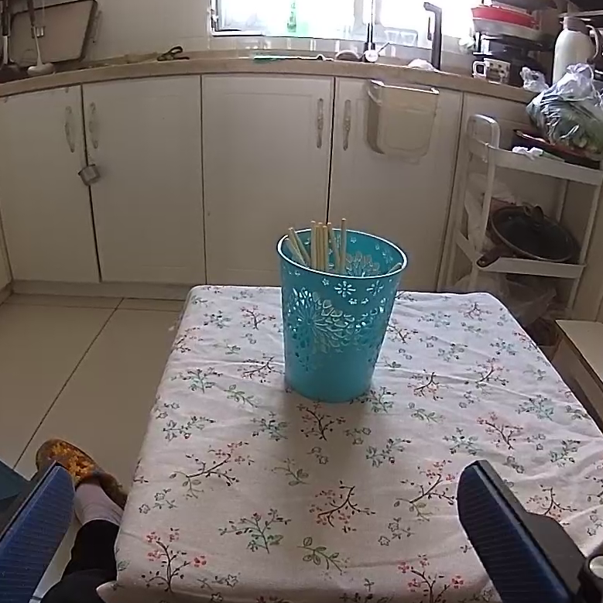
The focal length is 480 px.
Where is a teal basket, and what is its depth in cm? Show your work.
Pixel: (337, 319)
Opposite edges: (283, 320), (390, 313)
Apparent span = √((390 - 283)² + (320 - 313)²) = 107 px
True span ≈ 11.1 cm
Distance from the camera = focal length × true span / apparent span = 480 × 11.1 / 107 = 49.8 cm
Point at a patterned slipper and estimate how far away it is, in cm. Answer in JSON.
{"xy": [74, 458], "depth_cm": 83.2}
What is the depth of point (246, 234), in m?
1.45
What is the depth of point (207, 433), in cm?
47.3
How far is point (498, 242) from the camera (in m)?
1.18
